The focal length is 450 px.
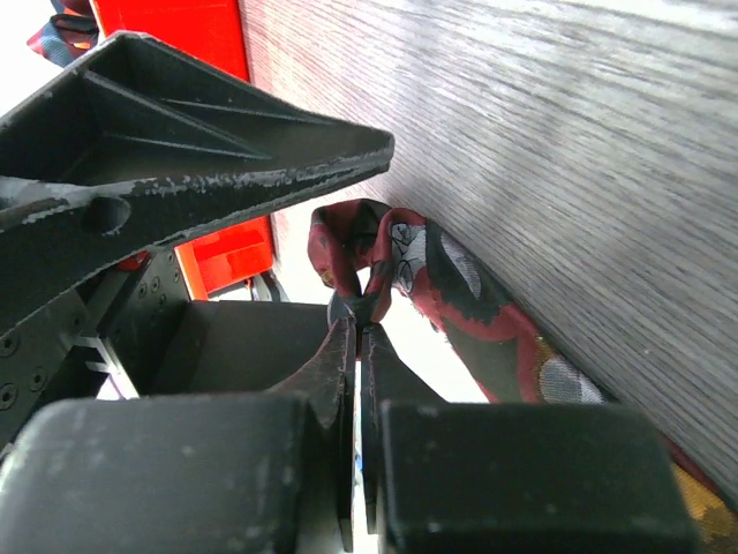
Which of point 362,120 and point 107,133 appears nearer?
point 107,133

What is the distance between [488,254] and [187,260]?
280 mm

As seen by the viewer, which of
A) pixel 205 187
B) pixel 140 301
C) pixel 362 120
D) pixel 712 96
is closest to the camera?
pixel 712 96

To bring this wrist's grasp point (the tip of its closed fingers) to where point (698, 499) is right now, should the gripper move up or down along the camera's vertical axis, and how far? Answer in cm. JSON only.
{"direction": "down", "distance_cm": 2.7}

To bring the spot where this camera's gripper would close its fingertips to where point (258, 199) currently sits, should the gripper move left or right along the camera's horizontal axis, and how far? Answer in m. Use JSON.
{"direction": "left", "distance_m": 0.024}

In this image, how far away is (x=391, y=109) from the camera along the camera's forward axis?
0.16m

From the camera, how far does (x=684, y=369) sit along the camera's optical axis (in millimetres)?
89

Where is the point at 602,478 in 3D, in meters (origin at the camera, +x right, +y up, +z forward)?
(0.016, -0.014, 0.031)

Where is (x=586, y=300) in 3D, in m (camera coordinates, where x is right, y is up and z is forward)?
(0.051, -0.006, 0.106)

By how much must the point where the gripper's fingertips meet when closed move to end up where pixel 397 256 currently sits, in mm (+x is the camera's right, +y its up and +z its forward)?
(12, 25, 16)

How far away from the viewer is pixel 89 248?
0.292 ft

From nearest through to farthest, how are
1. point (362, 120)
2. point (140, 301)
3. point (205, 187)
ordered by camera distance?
1. point (205, 187)
2. point (140, 301)
3. point (362, 120)

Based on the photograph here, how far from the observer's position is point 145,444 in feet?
0.11

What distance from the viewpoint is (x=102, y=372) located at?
0.15 meters

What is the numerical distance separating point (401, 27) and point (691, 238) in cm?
10.1

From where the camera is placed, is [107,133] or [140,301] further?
[140,301]

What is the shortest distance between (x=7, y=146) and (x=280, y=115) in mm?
66

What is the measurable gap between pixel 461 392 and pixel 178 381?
0.11 m

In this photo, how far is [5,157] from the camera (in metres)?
0.09

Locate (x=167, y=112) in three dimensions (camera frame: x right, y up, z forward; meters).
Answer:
(-0.051, 0.041, 0.112)

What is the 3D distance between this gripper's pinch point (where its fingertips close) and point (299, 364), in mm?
41

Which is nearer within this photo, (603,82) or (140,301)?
(603,82)

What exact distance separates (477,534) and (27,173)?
11.0 cm

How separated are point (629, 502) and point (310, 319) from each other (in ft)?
0.55

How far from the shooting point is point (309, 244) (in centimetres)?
17.5

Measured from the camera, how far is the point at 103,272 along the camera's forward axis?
0.15 meters

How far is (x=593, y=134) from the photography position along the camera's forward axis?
9.1cm
